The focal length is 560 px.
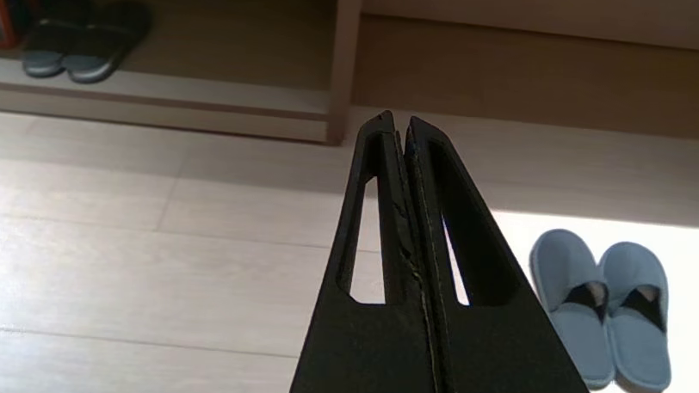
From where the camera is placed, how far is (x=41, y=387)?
0.740m

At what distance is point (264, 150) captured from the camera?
42.27 inches

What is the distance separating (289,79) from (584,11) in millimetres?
823

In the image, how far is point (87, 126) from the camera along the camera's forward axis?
107.4cm

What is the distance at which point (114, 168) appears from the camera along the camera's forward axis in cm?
100.8

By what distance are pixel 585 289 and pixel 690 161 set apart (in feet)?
1.693

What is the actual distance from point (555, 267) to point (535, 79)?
1.888 feet

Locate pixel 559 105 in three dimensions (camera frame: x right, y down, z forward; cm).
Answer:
(47.8, -20.8, 124.4)

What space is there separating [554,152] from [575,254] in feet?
1.013

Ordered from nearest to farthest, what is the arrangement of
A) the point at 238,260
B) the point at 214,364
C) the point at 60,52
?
the point at 214,364, the point at 238,260, the point at 60,52

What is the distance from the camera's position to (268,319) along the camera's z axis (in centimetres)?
83.5

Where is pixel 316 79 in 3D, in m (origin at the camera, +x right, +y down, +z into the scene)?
(-0.066, -0.238, 1.117)

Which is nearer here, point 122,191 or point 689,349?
point 689,349

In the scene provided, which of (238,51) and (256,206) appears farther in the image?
(238,51)

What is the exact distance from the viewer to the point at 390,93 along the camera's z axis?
4.014 ft

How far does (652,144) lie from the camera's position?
1.179 m

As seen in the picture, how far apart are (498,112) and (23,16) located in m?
1.012

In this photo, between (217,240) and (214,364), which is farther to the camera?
(217,240)

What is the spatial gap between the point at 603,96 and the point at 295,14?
74.9 centimetres

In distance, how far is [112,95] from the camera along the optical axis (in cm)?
104.1

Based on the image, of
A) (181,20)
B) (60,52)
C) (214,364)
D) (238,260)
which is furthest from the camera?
(181,20)

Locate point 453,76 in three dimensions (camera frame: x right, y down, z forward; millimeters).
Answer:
(244, -282, 1289)

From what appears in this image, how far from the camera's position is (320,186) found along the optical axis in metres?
1.022
